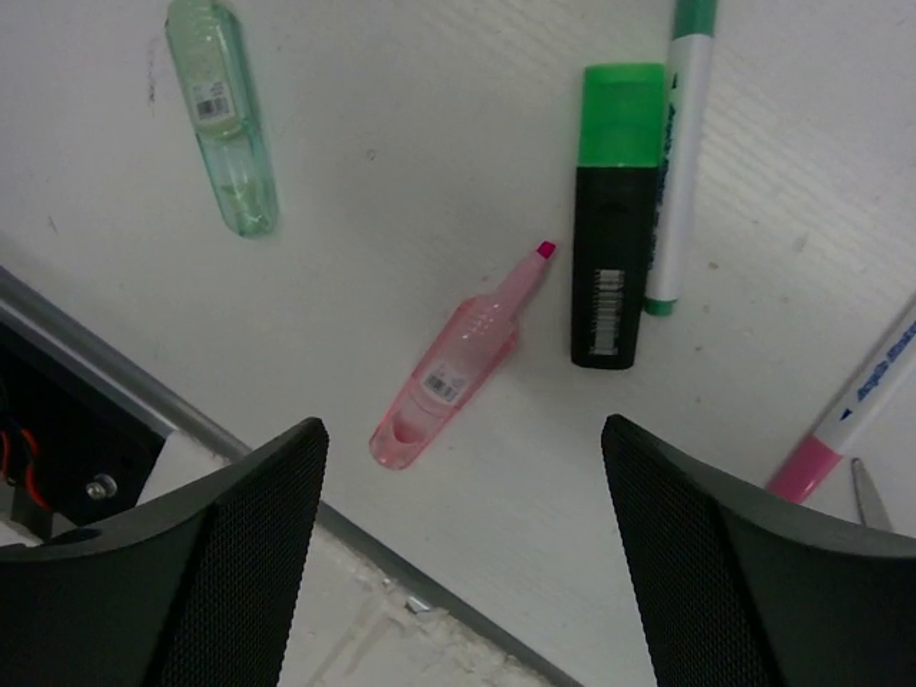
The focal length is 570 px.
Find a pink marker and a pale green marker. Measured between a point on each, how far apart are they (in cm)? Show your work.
Pink marker: pixel (455, 368), depth ~ 22.7 cm
Pale green marker: pixel (222, 118), depth ~ 21.3 cm
Offset across the image ~ 13.1 cm
Depth offset = 22.7 - 21.3 = 1.4 cm
Straight-line distance = sqrt(offset across the image**2 + depth offset**2) = sqrt(13.1**2 + 1.4**2) = 13.2 cm
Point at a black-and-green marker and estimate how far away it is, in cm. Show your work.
Pixel: (611, 215)
Edges: (605, 368), (625, 64)
Span in the image = sqrt((625 - 605)**2 + (368 - 64)**2) = 305 px
Real span ~ 10.4 cm
Distance from the camera = focal length * real span / span in the image = 570 * 10.4 / 305 = 19.4 cm
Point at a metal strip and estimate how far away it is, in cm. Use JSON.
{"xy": [172, 408], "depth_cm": 26.8}
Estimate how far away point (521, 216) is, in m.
0.213
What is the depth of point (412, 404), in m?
0.238
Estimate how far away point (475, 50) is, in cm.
20.0
